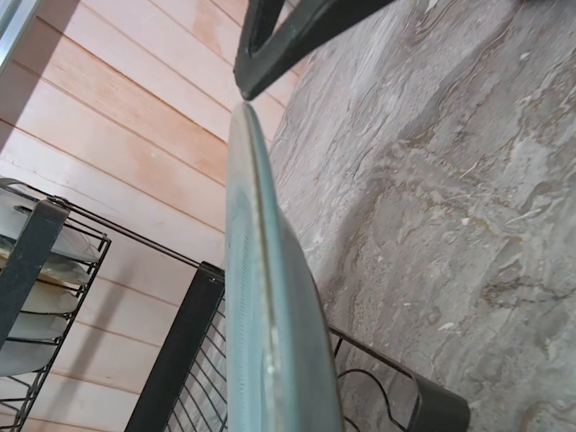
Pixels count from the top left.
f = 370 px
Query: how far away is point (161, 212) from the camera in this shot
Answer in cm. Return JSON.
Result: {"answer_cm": 64.4}
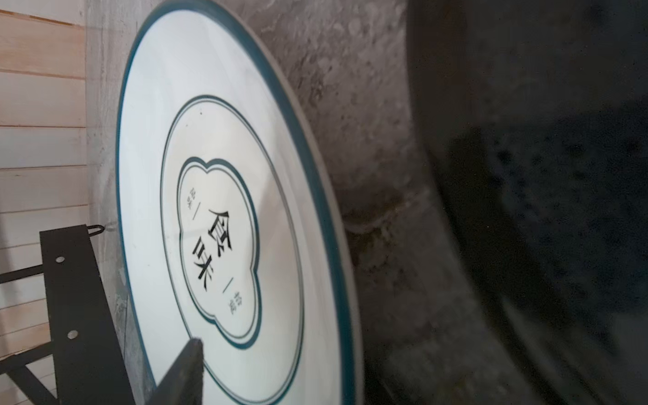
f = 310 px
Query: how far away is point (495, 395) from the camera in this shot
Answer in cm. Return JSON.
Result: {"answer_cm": 7.4}
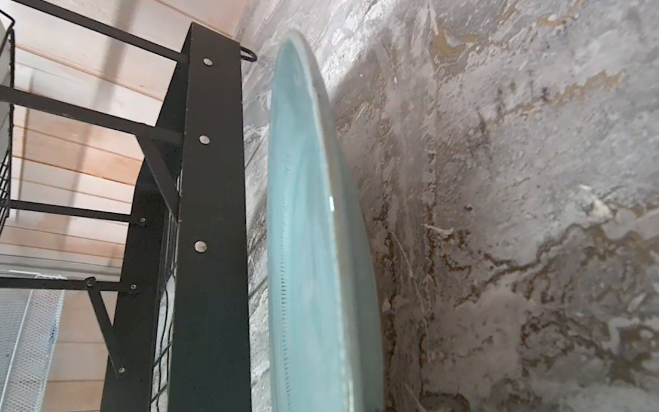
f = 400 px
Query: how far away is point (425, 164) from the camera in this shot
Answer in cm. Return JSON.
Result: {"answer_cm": 18.5}
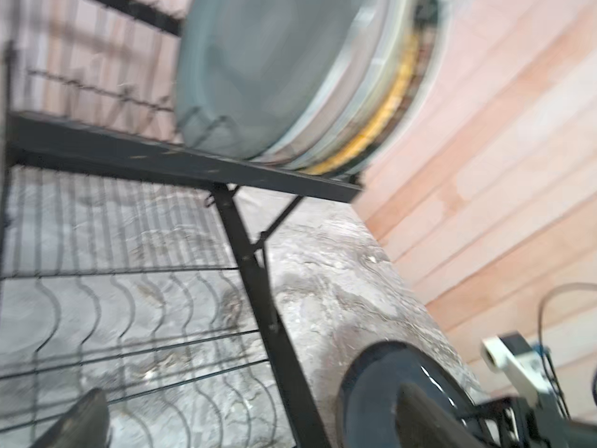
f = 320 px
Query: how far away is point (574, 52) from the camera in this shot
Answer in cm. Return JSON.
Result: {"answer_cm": 65.3}
